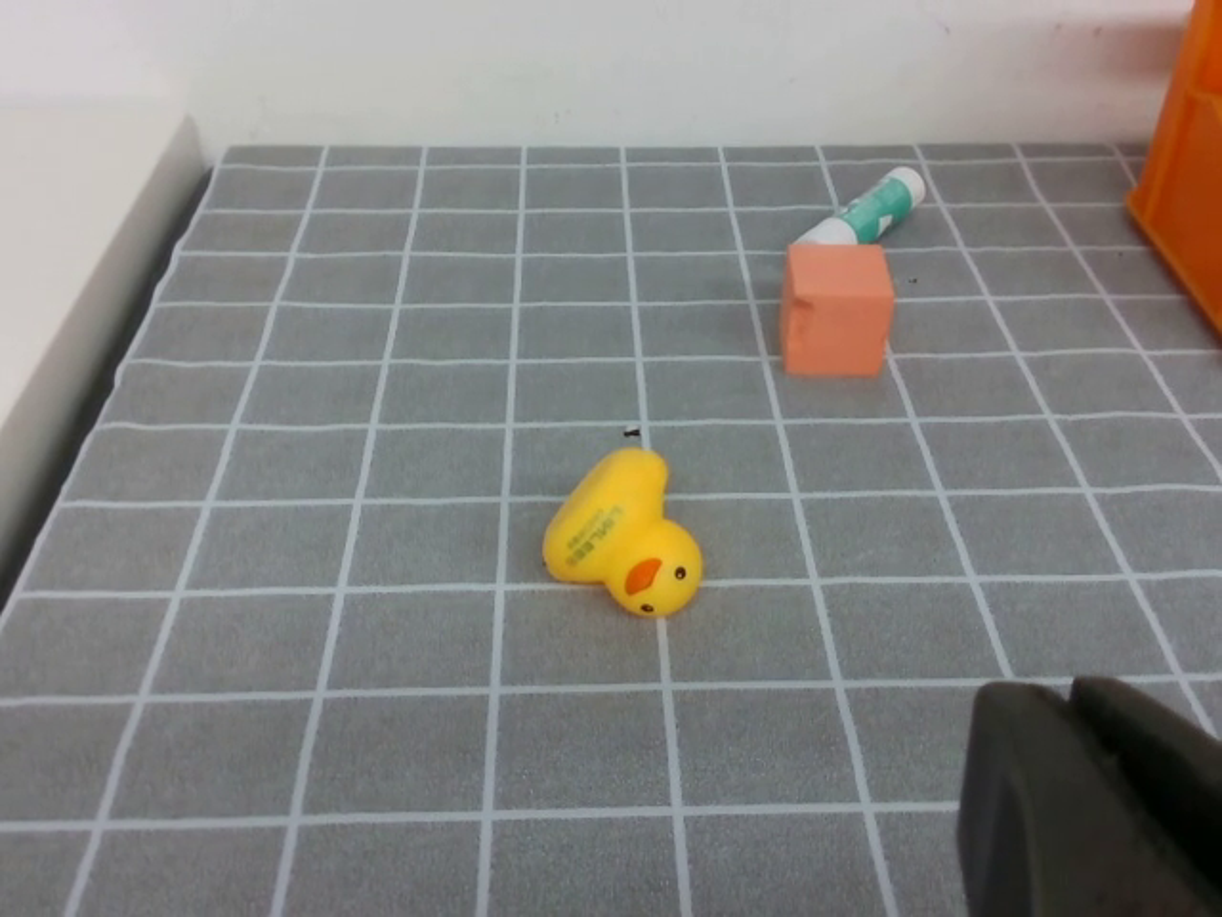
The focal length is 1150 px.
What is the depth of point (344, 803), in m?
0.300
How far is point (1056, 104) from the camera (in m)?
0.586
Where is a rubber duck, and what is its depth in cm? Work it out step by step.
Pixel: (608, 535)
Edges: (568, 498), (702, 560)
Size in the image = sqrt((702 - 568)^2 + (560 - 498)^2) = 148 px
True size: about 4.4 cm
Depth = focal length * true size / size in the image = 1150 * 4.4 / 148 = 34.2 cm
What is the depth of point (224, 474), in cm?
39.7
